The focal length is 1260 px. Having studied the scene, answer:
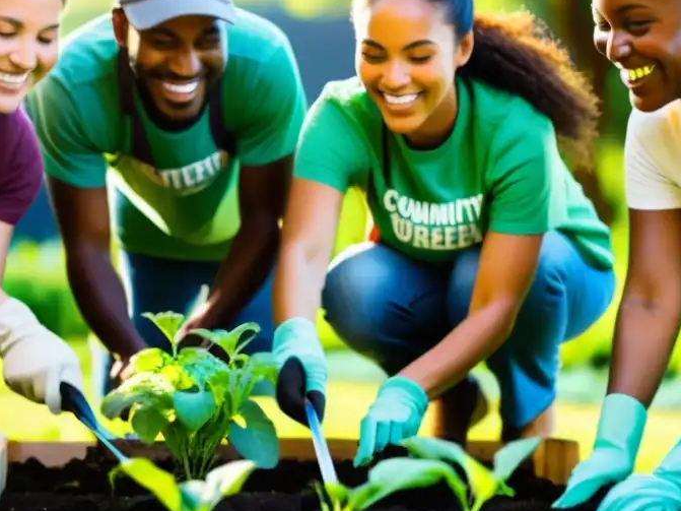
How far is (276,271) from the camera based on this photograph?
2636 mm

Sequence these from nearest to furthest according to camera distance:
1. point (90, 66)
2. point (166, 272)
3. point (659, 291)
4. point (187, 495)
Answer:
point (187, 495)
point (659, 291)
point (90, 66)
point (166, 272)

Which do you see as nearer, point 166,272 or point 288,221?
point 288,221

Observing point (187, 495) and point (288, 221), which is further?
point (288, 221)

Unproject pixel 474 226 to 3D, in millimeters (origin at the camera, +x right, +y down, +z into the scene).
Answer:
(289, -63, 2716)

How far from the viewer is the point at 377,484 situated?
1.68 metres

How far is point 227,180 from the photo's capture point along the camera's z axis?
3160mm

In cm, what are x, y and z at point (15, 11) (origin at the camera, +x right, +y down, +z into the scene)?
(-65, -49, 252)

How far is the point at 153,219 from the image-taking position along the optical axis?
328 cm

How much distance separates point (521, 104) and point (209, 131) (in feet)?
2.38

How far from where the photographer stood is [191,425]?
206cm

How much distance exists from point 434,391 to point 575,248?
0.67m

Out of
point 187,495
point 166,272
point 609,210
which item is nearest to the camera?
point 187,495

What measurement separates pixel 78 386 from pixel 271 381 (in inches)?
15.7

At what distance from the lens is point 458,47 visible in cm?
257

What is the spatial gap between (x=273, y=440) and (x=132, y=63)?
3.34 feet

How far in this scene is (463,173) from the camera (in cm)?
265

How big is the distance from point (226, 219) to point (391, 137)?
2.49ft

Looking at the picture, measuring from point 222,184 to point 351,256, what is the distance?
0.43 m

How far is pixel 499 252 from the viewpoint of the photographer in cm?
257

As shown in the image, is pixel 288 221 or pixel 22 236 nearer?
pixel 288 221

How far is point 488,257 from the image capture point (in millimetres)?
2583

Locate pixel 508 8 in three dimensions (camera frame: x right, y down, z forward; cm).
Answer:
(129, -189, 960)
